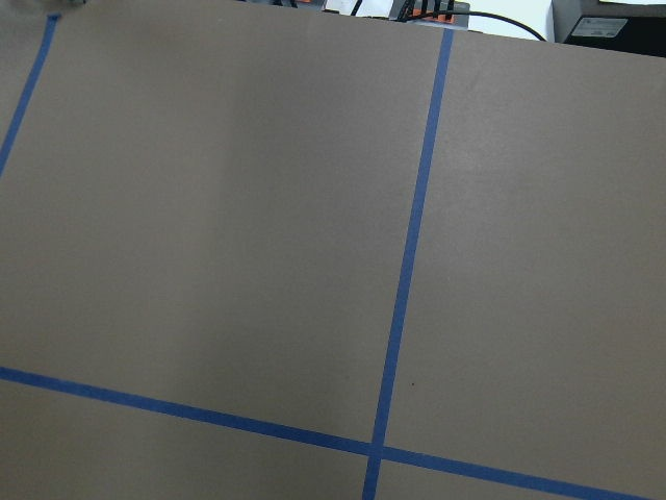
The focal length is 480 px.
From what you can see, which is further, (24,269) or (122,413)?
(24,269)

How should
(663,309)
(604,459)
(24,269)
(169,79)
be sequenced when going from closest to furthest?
(604,459), (663,309), (24,269), (169,79)

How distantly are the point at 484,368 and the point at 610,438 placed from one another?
0.111 m

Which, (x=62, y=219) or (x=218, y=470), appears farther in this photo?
(x=62, y=219)

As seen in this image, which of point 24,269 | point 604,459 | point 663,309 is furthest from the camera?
point 24,269

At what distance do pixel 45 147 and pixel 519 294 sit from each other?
1.514 ft

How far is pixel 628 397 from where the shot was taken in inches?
15.34

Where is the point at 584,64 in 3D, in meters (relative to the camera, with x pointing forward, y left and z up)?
(0.464, -0.243, 0.178)

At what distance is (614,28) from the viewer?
532mm

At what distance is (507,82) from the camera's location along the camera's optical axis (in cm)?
46.2

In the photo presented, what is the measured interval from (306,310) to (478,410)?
163 millimetres

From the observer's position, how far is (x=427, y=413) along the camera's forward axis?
0.392m

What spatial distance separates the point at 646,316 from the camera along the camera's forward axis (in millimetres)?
405

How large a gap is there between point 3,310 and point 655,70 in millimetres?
644

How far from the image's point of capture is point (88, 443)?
0.395 metres

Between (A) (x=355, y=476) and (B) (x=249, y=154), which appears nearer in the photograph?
(A) (x=355, y=476)

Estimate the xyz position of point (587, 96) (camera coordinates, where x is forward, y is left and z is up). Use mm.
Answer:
(456, -242, 144)

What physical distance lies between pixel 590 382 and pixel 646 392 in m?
0.045

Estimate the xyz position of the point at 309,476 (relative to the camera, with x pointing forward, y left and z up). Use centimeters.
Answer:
(38.4, 1.9, -18.3)

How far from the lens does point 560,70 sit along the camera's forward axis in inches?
18.24

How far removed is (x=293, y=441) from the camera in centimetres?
39.1

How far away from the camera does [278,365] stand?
15.97 inches

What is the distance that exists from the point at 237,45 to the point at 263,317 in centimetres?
27.4
